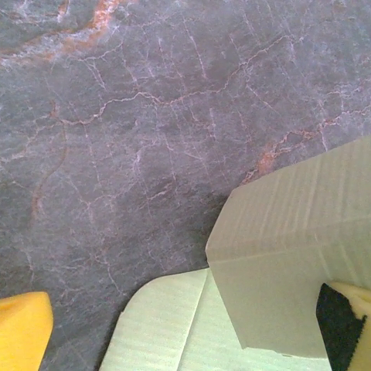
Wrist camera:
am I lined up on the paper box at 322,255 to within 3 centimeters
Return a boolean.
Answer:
false
